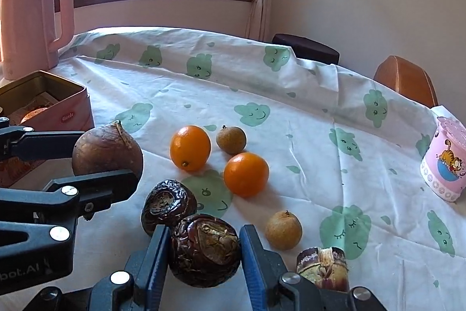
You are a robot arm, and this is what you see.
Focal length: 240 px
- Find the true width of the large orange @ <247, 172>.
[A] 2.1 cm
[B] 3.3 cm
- [B]
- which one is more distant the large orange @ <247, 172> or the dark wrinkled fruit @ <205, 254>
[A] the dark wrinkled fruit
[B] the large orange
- [B]
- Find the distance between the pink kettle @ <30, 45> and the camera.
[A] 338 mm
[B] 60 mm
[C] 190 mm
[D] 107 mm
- [A]
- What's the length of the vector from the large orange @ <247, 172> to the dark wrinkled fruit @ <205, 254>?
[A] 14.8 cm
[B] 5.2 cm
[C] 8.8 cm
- [C]
